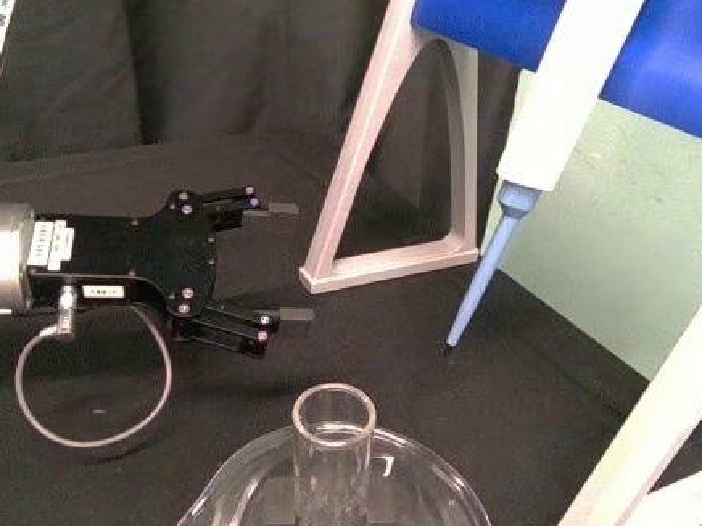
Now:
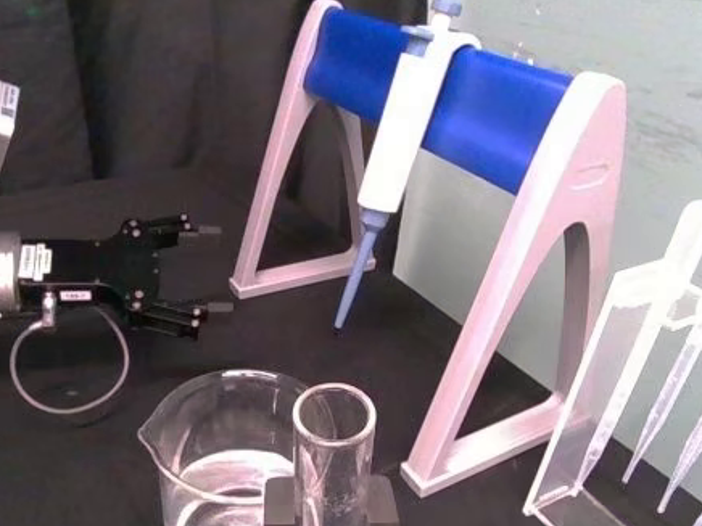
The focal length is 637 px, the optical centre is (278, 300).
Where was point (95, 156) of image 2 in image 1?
[145, 118]
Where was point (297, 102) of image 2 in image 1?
[401, 42]
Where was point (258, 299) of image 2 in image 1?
[335, 296]
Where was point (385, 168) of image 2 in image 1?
[543, 126]
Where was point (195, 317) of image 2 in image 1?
[262, 328]
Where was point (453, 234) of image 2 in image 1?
[555, 219]
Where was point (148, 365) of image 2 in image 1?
[197, 386]
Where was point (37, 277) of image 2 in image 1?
[53, 265]
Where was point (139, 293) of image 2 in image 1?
[187, 292]
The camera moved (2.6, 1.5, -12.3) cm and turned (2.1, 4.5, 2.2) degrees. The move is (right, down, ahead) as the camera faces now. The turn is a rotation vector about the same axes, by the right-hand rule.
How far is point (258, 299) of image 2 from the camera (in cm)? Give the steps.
Match in image 1: (335, 296)
Lens distortion: small
Without the rotation = (335, 296) rotated by (-2.1, -4.5, -2.2) degrees = (285, 318)
Shift in x = 285 - 258 = 27 px
Pixels from centre = 285 - 278 = 7 px
Depth = (focal length * move right - pixels from centre * move ahead) / shift = (637 * 2.6 - 7 * (-12.3)) / 27 = (1656.2 - (-86.1)) / 27 = 1742.3 / 27 = 64.5 cm
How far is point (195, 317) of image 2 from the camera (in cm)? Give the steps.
Match in image 1: (262, 328)
Lens distortion: small
Without the rotation = (262, 328) rotated by (-2.1, -4.5, -2.2) degrees = (213, 353)
Shift in y = 353 - 317 = 36 px
Pixels from centre = 353 - 300 = 53 px
Depth = (focal length * move down - pixels from centre * move ahead) / shift = (637 * 1.5 - 53 * (-12.3)) / 36 = (955.5 - (-651.9)) / 36 = 1607.4 / 36 = 44.7 cm
